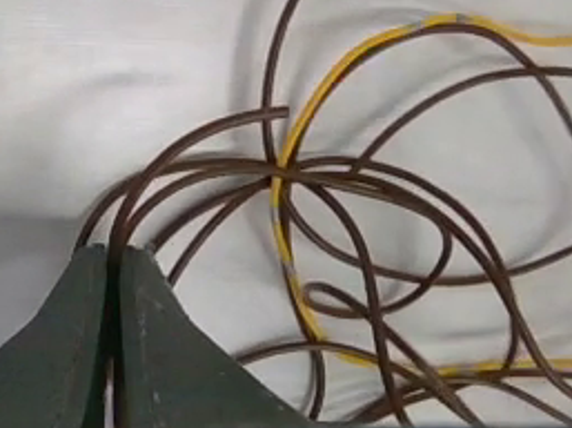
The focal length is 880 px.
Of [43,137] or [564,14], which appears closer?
[43,137]

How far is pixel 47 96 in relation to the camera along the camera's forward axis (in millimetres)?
146

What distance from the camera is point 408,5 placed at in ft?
0.590

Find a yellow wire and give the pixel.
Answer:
(561, 41)

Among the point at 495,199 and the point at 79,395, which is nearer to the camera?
the point at 79,395

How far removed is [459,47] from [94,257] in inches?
3.68

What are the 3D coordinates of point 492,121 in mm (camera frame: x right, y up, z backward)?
(43, 20, -197)

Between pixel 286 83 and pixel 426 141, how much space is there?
0.036 meters

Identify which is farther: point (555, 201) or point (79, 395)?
point (555, 201)

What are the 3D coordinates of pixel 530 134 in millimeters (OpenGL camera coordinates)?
(53, 18, -203)

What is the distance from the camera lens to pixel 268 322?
17.9cm

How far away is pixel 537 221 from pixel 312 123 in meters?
0.064

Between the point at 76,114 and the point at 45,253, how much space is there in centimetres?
2.5

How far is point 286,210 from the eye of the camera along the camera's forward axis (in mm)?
173

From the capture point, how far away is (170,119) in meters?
0.159

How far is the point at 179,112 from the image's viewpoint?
15.9cm

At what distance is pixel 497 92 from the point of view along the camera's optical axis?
0.643ft

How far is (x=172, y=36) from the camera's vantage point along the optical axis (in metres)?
0.155
